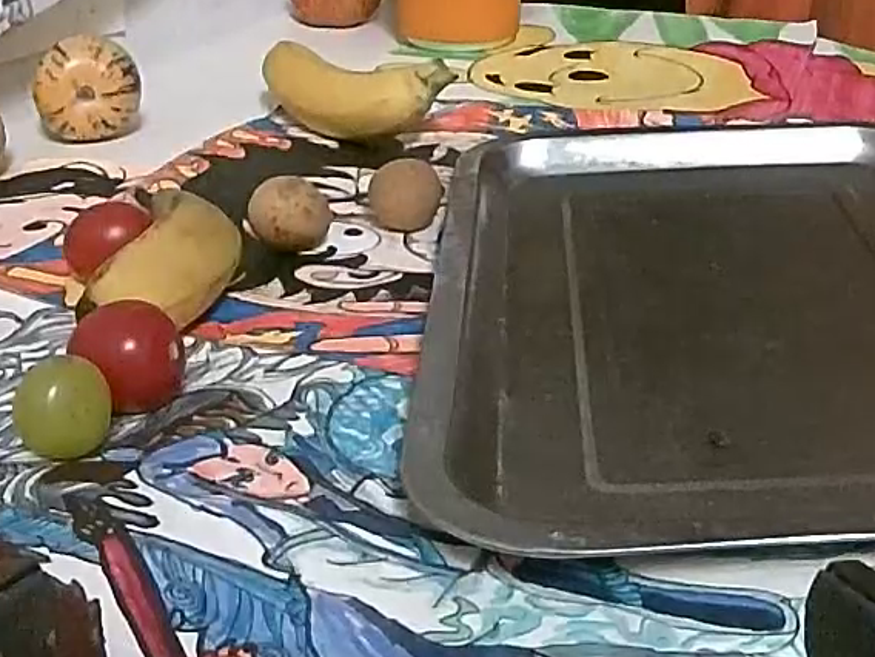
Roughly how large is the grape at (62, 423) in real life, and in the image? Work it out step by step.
Actual size ≈ 2.7 cm
Endpoints: (62, 355), (62, 463)
Size in pixels = 463 - 355 = 108 px
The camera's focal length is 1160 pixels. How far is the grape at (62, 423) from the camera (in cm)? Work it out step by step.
Depth = focal length * actual size / size in pixels = 1160 * 2.7 / 108 = 29.0 cm
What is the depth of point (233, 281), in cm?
38.7
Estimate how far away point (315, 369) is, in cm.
32.8
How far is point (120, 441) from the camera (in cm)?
28.9
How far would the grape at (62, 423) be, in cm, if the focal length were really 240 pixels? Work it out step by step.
Depth = focal length * actual size / size in pixels = 240 * 2.7 / 108 = 6.0 cm
